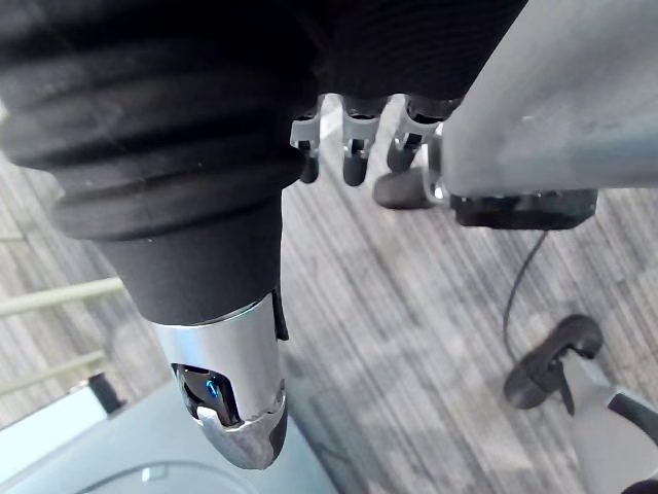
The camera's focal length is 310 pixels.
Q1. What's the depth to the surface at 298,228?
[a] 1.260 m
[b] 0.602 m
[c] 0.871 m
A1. b

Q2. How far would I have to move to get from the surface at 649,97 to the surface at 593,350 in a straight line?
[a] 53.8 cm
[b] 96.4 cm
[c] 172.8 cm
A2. a

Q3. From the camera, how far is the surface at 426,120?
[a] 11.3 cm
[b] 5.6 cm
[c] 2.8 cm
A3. a

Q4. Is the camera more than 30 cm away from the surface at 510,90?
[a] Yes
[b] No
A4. b

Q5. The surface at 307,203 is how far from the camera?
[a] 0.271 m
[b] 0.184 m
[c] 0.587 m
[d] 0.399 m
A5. c

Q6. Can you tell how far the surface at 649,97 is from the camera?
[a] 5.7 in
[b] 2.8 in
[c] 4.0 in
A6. c

